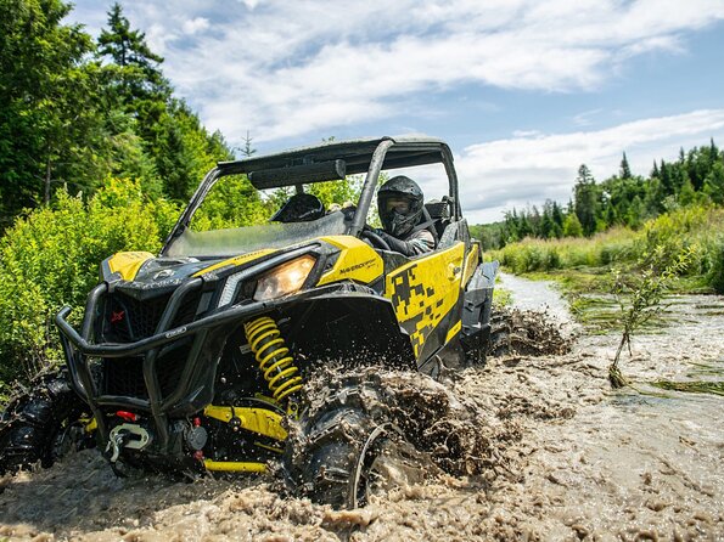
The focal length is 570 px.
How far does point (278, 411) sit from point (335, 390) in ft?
1.20

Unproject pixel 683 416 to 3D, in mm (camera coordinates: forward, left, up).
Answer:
(3932, -2216, -1003)

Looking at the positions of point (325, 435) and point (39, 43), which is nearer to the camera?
point (325, 435)

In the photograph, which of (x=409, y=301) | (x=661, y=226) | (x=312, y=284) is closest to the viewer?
(x=312, y=284)

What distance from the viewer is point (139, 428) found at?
273 centimetres

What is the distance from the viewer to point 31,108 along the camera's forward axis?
18.2 metres

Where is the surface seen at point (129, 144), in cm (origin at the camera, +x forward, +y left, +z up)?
(2132, 862, 472)

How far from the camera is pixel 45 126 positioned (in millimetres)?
18055

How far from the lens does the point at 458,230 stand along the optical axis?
5297 mm

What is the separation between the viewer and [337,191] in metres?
11.4

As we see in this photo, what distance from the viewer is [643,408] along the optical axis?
4.17 metres

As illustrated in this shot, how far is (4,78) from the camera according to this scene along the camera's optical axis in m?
17.5

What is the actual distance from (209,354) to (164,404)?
294mm

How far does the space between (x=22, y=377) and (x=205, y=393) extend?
14.0ft

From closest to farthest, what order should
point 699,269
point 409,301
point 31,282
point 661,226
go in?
point 409,301
point 31,282
point 699,269
point 661,226

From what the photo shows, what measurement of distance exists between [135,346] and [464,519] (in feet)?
5.36

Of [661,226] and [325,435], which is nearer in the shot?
[325,435]

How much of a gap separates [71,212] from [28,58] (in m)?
13.1

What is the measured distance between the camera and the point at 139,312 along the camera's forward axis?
282cm

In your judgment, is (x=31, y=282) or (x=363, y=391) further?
(x=31, y=282)

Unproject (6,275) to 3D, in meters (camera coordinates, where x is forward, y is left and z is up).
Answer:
(5.82, 3.59, -0.04)

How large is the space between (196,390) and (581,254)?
2467 cm

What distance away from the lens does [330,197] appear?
36.6 ft
